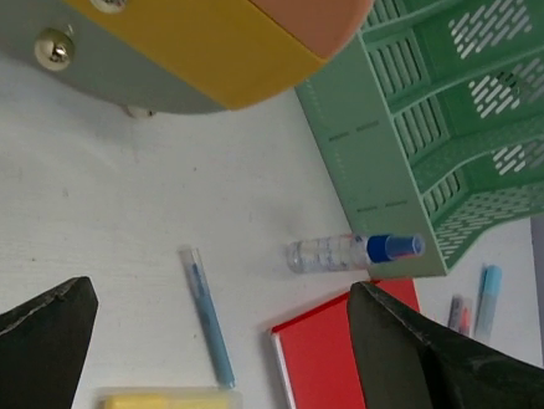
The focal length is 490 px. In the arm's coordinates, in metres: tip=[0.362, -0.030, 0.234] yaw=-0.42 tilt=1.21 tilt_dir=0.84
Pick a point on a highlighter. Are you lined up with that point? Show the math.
Highlighter: at (137, 408)
Where the gripper would land, going straight down: (21, 317)
Gap right in the image ≈ 0.077 m
Gap up in the image ≈ -0.060 m
Image right, in the arm's axes = (cos(yaw), sin(yaw)) = (cos(-0.42), sin(-0.42)) = (0.913, -0.408)
Image up, in the arm's axes = (-sin(yaw), cos(yaw)) = (0.408, 0.913)
Move = gap right × image right + gap up × image up = 0.077 × (0.913, -0.408) + (-0.060) × (0.408, 0.913) = (0.046, -0.086) m
Goal = tip + move = (0.362, -0.030) + (0.046, -0.086) = (0.408, -0.116) m
Length of the move = √(0.046² + (-0.086)²) = 0.098 m
Lined up (within 0.02 m)? 0.098 ≥ 0.02, so no
